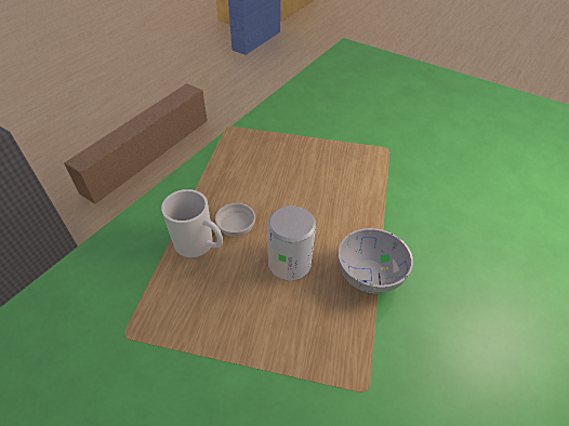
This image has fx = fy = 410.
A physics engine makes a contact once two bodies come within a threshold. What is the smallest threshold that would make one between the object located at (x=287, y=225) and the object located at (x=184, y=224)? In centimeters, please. around 8 centimeters
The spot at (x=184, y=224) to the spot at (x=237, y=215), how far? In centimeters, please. around 15 centimeters
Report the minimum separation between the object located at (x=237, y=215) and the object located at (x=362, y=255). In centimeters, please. around 16 centimeters
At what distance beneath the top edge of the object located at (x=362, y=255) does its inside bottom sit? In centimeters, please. around 5 centimeters
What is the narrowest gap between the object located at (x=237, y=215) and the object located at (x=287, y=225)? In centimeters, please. around 6 centimeters
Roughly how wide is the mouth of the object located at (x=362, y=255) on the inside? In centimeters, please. around 11 centimeters
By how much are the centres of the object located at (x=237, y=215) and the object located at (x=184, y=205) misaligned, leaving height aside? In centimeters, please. around 9 centimeters
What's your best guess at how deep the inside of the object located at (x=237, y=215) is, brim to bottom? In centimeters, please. around 2 centimeters
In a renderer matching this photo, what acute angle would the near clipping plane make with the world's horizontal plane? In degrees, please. around 43°
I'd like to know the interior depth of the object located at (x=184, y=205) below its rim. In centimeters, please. around 9 centimeters
